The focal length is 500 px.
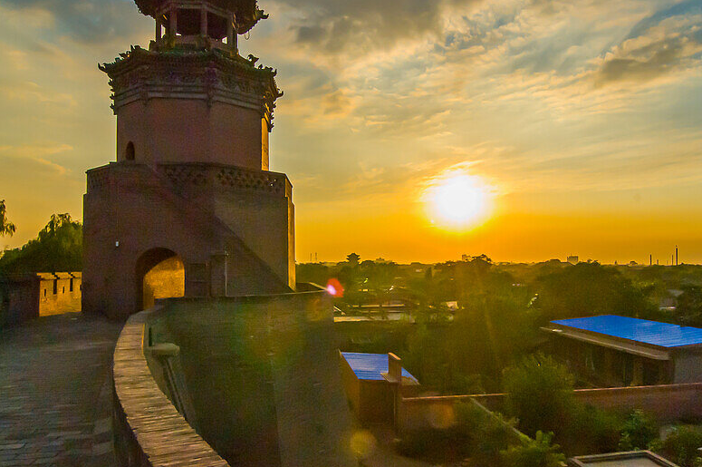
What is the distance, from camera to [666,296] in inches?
2099

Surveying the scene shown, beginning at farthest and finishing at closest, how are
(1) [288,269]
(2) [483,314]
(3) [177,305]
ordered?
(2) [483,314]
(1) [288,269]
(3) [177,305]

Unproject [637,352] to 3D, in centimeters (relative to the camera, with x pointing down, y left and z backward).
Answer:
(504, -1213, -2007)

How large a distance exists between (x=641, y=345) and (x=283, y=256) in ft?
52.7

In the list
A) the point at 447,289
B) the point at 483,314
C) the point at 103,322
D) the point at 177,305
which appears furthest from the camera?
the point at 447,289

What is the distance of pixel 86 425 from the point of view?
17.9 feet

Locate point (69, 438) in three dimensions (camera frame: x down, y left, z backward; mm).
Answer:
(2001, 2722, -5106)

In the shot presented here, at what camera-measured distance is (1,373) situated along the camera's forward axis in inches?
315

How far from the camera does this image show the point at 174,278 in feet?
60.5

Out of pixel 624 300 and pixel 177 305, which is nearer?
pixel 177 305

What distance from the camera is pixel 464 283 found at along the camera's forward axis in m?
44.0

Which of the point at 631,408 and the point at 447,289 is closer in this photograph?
the point at 631,408

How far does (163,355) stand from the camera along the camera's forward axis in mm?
7997

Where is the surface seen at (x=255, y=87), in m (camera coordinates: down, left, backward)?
(-4.75, 3.05, -16.80)

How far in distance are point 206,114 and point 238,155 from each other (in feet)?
5.03

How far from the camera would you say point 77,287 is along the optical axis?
19632 mm

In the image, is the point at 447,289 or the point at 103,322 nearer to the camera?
the point at 103,322

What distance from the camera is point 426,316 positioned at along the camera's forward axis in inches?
1224

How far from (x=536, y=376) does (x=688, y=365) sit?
23.5 feet

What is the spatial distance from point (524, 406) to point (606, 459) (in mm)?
4458

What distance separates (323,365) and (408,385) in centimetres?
797

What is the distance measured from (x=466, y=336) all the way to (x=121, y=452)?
80.3 feet

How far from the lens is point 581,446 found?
52.8 ft
